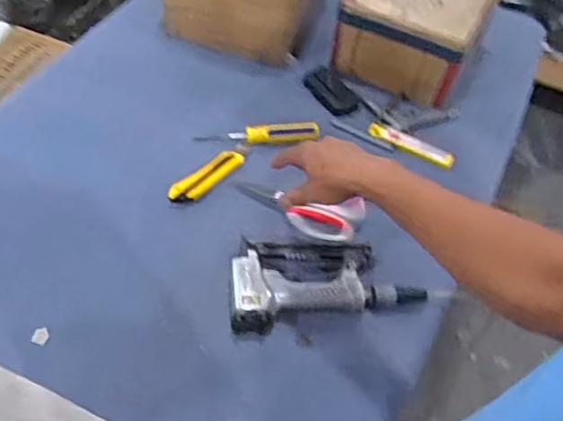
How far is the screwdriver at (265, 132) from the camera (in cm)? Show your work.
Edge pixels: (193, 139), (320, 131)
True span parallel to the image plane ~ 19.9 cm
Span in pixels = sqrt((320 - 193)**2 + (139 - 131)**2) = 127 px
Focal length ~ 600 px
Distance from the camera = focal length * true span / span in pixels = 600 * 19.9 / 127 = 94.0 cm
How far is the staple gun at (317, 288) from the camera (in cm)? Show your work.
Edge pixels: (231, 288), (426, 290)
True span parallel to the image plane ~ 25.3 cm
Span in pixels = sqrt((426 - 231)**2 + (290 - 288)**2) = 195 px
Distance from the camera = focal length * true span / span in pixels = 600 * 25.3 / 195 = 77.8 cm
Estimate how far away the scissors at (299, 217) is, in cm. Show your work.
Edge pixels: (236, 188), (366, 205)
True span parallel to the image plane ~ 18.8 cm
Span in pixels = sqrt((366 - 236)**2 + (205 - 188)**2) = 131 px
Distance from the camera = focal length * true span / span in pixels = 600 * 18.8 / 131 = 86.1 cm
